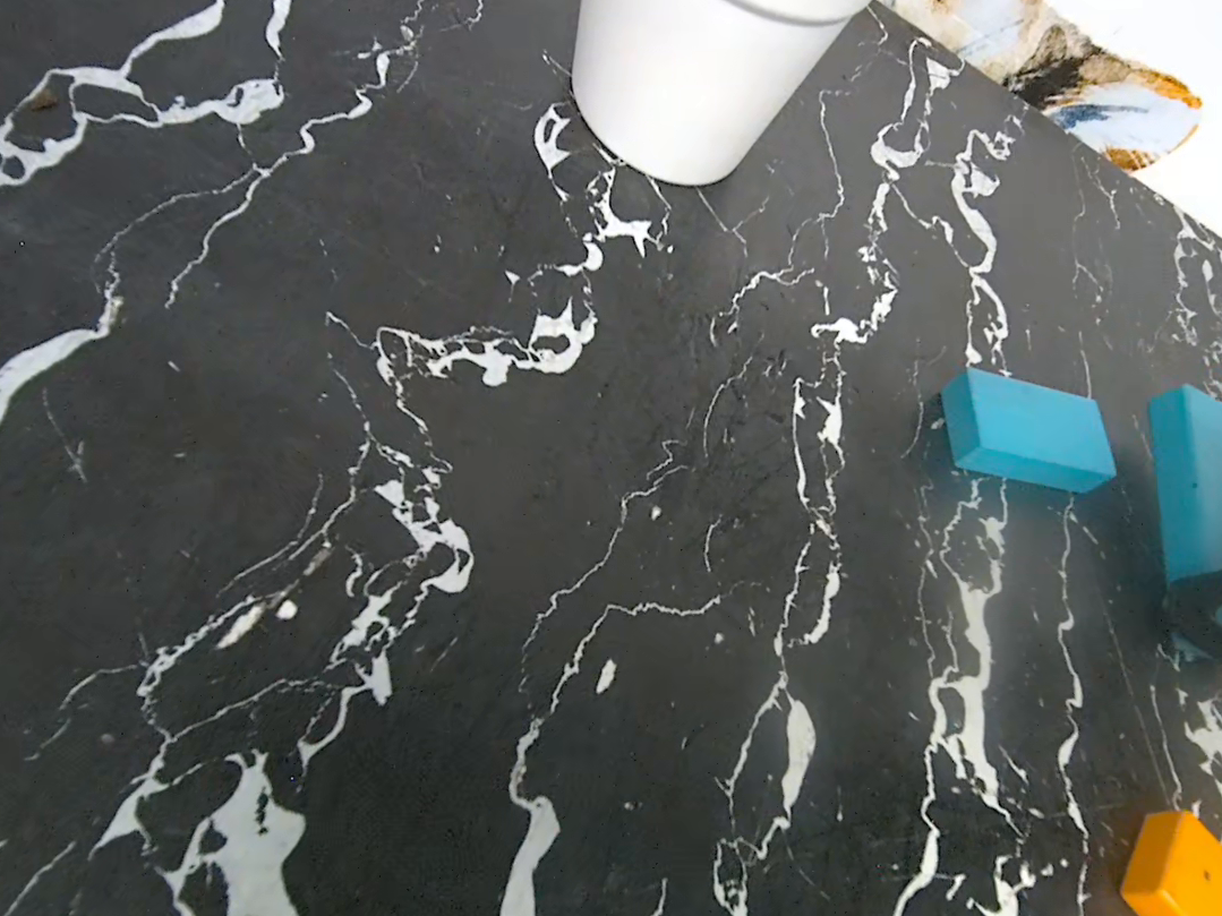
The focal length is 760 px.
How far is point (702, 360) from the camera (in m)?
0.238
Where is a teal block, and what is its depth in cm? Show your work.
Position in the image: (1030, 430)
Edge pixels: (1019, 480), (1038, 386)
Apparent size = √((1038 - 1019)² + (480 - 386)²) = 96 px
Real size ≈ 3.2 cm
Depth = focal length · real size / apparent size = 760 · 3.2 / 96 = 25.3 cm
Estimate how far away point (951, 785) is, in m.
0.210
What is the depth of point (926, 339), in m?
0.279
